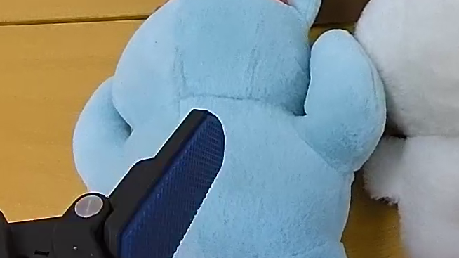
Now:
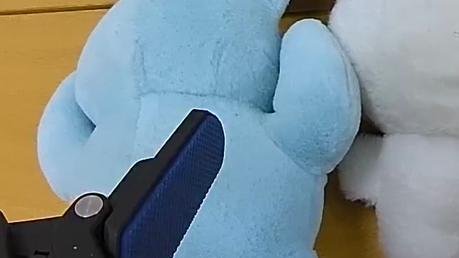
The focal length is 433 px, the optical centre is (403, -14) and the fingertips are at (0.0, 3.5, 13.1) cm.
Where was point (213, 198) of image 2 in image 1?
[245, 194]
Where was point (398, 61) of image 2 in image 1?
[419, 67]
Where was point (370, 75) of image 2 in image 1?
[394, 81]
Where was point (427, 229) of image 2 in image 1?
[446, 225]
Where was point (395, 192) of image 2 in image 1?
[416, 190]
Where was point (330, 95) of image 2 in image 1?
[358, 99]
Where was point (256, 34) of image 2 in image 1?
[288, 43]
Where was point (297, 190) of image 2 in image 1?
[326, 186]
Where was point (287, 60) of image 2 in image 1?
[317, 67]
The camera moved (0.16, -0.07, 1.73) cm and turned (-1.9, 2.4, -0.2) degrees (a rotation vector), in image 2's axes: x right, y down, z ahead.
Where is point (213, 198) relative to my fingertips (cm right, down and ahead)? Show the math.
In image 1: (245, 194)
Lens distortion: too large to triangulate
Depth ≈ 13.9 cm
Right of the camera ≈ -7.3 cm
Down from the camera ≈ 8.0 cm
From the fingertips = (right, down, depth) − fingertips = (-7.3, 8.0, 13.9) − (0.0, 3.5, 13.1) = (-7.3, 4.5, 0.8) cm
Between the fingers? no
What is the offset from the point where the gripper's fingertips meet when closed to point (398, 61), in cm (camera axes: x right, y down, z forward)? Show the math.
In image 1: (419, 67)
Lens distortion: small
Without the rotation = (419, 67) rotated by (1.9, -2.4, 0.2) degrees = (401, 52)
Parallax in y = 52 − 61 = -9 px, too small to triangulate
Depth ≈ 18.9 cm
Right of the camera = (x − centre x) × depth ÷ focal length = (398 − 403) × 18.9 ÷ 433 = -0.2 cm
Down from the camera = (y − centre y) × depth ÷ focal length = (61 − (-14)) × 18.9 ÷ 433 = 3.3 cm
From the fingertips = (right, down, depth) − fingertips = (-0.2, 3.3, 18.9) − (0.0, 3.5, 13.1) = (-0.2, -0.2, 5.8) cm
Between the fingers? no
